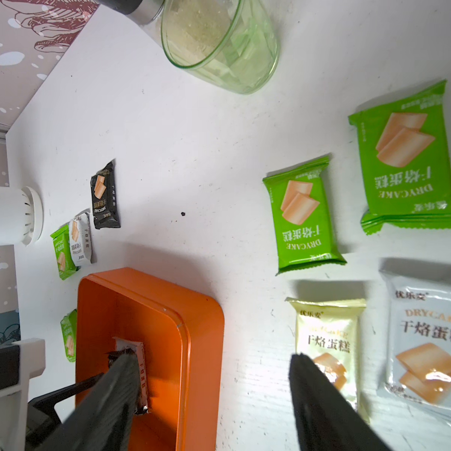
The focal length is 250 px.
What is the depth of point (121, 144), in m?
0.360
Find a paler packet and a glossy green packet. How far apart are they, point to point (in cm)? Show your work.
Paler packet: at (434, 374), depth ≈ 15.0 cm
Glossy green packet: at (401, 129), depth ≈ 15.9 cm
Gap in the image plane ≈ 14.0 cm
Depth gap = 15.9 - 15.0 = 0.9 cm
Straight-line distance = sqrt(gap in the image plane^2 + depth gap^2) = sqrt(14.0^2 + 0.9^2) = 14.0 cm
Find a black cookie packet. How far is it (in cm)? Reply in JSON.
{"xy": [106, 217], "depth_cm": 36.4}
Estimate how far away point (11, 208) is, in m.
0.479
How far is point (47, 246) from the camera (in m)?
0.511
